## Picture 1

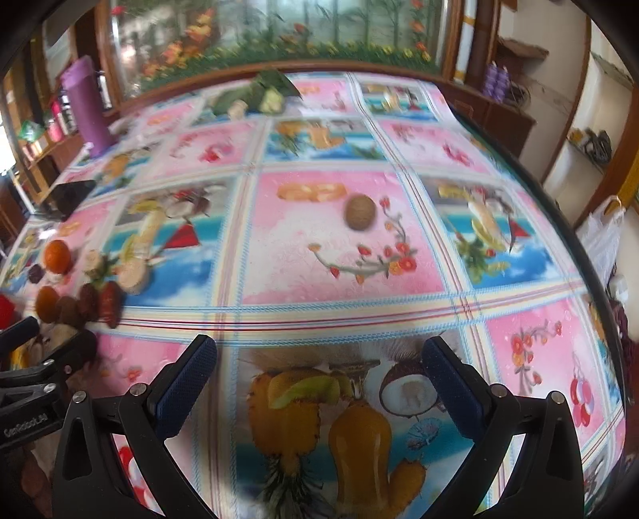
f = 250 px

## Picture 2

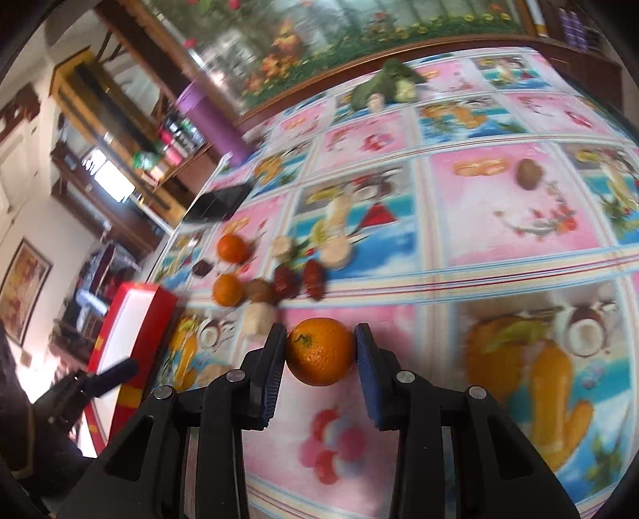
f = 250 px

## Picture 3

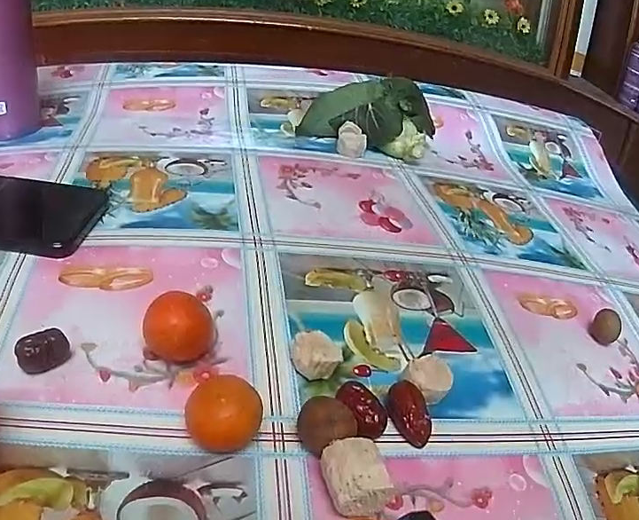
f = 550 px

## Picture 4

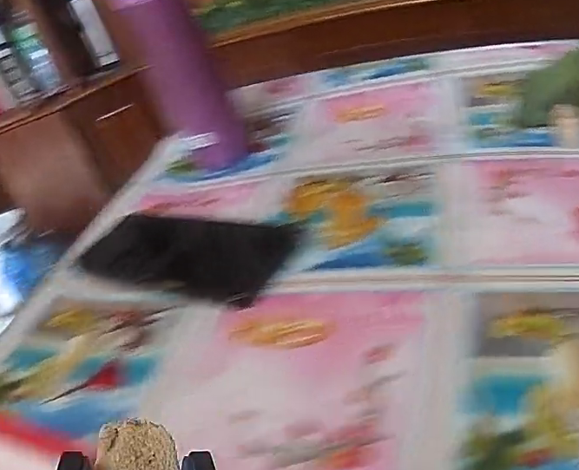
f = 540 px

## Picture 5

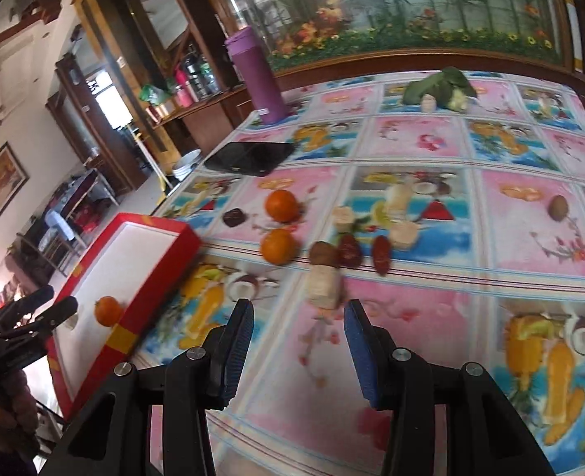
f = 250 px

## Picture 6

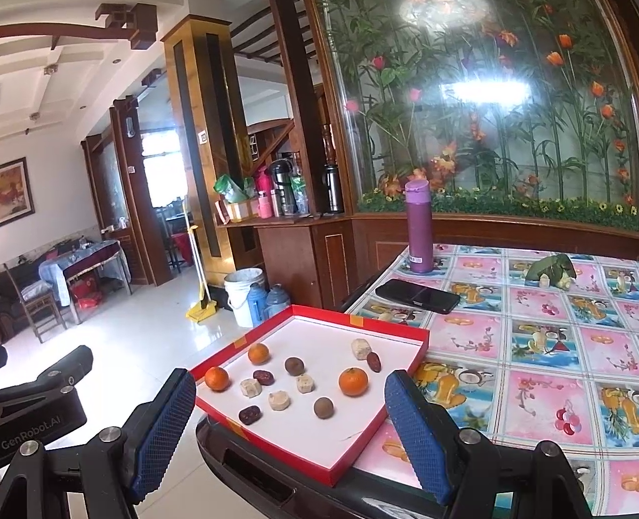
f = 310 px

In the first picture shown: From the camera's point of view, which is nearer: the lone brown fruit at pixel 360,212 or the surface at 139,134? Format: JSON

{"result": "lone brown fruit at pixel 360,212"}

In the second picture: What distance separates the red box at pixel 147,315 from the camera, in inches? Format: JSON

{"result_in": 8.7}

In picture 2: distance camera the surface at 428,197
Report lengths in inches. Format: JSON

{"result_in": 7.0}

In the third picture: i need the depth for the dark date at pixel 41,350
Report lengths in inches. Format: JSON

{"result_in": 8.7}

